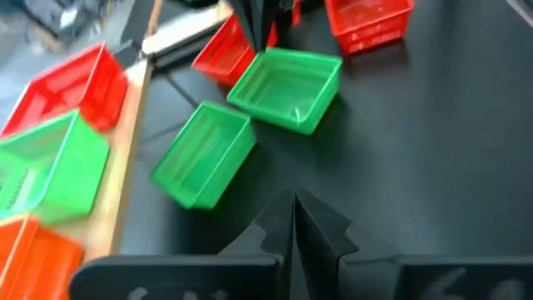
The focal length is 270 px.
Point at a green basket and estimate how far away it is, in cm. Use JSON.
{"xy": [77, 150], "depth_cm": 30.9}
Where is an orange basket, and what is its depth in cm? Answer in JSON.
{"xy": [42, 257], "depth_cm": 24.2}
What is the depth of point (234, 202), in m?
0.448
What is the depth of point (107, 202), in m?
0.313
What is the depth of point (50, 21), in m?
3.124
